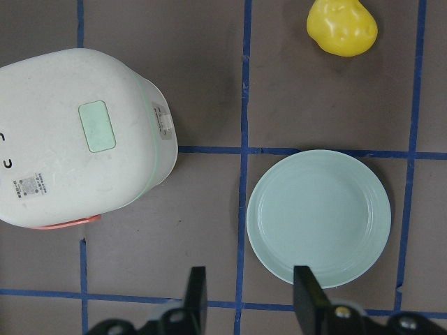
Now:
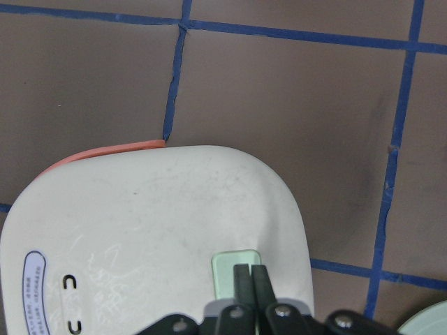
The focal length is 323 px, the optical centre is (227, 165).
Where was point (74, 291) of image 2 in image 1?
[4, 142]
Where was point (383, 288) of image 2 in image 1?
[250, 160]
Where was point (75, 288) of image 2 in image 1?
[4, 140]
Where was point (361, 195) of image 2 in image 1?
[227, 95]
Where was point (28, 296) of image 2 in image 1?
out of view
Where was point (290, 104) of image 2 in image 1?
[168, 34]
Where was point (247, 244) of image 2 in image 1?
[97, 97]
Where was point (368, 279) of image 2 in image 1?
[239, 155]
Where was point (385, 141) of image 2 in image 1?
[239, 53]
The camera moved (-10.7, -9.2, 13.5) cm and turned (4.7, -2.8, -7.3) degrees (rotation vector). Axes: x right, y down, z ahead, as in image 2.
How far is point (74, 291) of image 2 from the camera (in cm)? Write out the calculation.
In image 1: (4, 142)
Lens distortion: small
Corrected for the turn = (4, 142) rotated by (-4.7, 2.8, 7.3) degrees = (31, 143)
Disparity in y = 143 − 291 = -148 px
Pixels from centre = 143 − 165 = -22 px
Depth = (focal length × move down − pixels from centre × move ahead) ÷ disparity = (323 × (-9.2) − (-22) × 13.5) ÷ (-148) = (-2971.6 − (-297)) ÷ (-148) = -2674.6 ÷ (-148) = 18.1 cm
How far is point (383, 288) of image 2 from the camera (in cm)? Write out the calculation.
In image 1: (250, 160)
Lens distortion: small
Corrected for the turn = (250, 160) rotated by (-4.7, 2.8, 7.3) degrees = (265, 190)
Disparity in x = 265 − 383 = -118 px
Pixels from centre = 265 − 227 = 38 px
Depth = (focal length × move right − pixels from centre × move ahead) ÷ disparity = (323 × (-10.7) − 38 × 13.5) ÷ (-118) = (-3456.1 − 513) ÷ (-118) = -3969.1 ÷ (-118) = 33.6 cm
